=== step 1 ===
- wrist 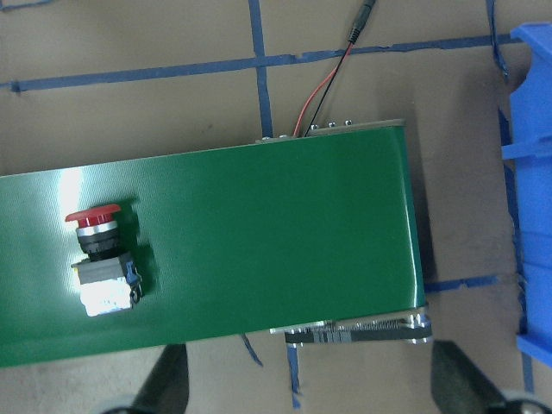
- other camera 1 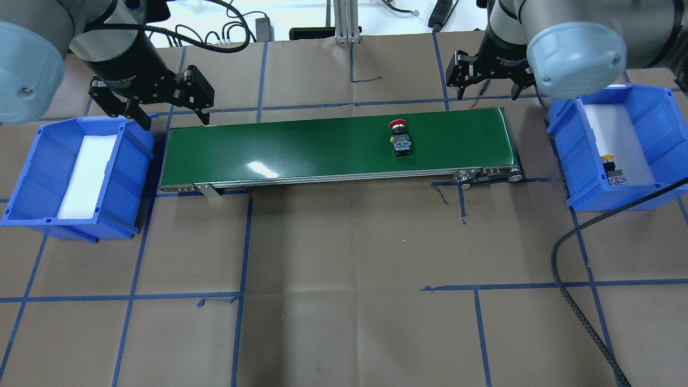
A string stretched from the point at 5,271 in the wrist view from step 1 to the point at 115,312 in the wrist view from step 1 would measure 9.3 cm.
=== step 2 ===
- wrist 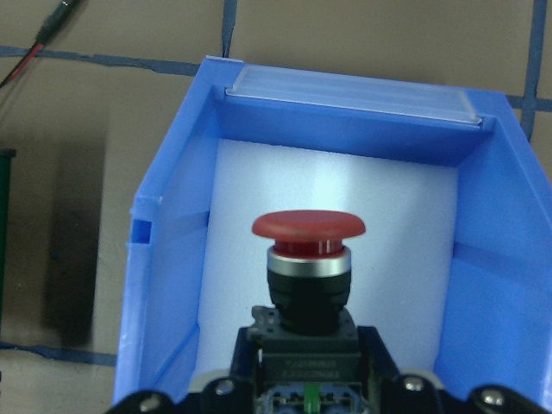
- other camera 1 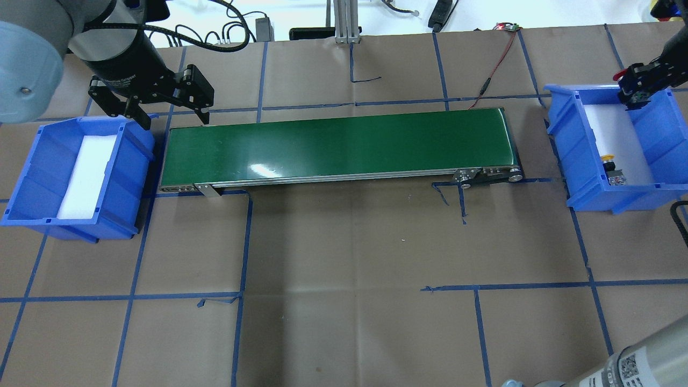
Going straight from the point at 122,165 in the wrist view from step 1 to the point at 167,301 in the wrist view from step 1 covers 11.4 cm.
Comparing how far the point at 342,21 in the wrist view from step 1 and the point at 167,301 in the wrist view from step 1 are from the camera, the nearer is the point at 167,301 in the wrist view from step 1.
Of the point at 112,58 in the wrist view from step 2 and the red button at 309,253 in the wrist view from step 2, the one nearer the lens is the red button at 309,253 in the wrist view from step 2.
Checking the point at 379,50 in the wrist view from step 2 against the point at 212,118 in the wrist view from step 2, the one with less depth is the point at 212,118 in the wrist view from step 2.
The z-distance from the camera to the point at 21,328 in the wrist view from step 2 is 32.5 cm.
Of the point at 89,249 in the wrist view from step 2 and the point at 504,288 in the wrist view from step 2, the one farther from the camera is the point at 89,249 in the wrist view from step 2.
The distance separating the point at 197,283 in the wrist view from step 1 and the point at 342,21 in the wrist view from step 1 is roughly 28.3 cm.
